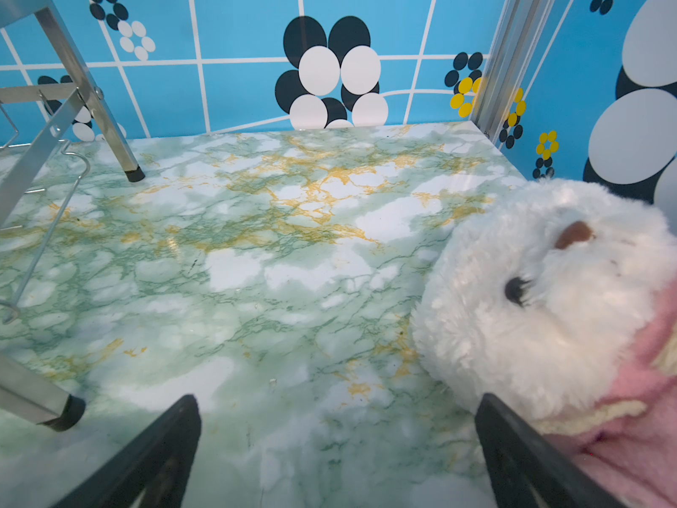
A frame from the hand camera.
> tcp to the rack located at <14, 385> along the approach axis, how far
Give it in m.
The rack located at <14, 385> is 0.024 m ahead.
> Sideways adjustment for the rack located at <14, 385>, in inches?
5.6 in to the left or so.
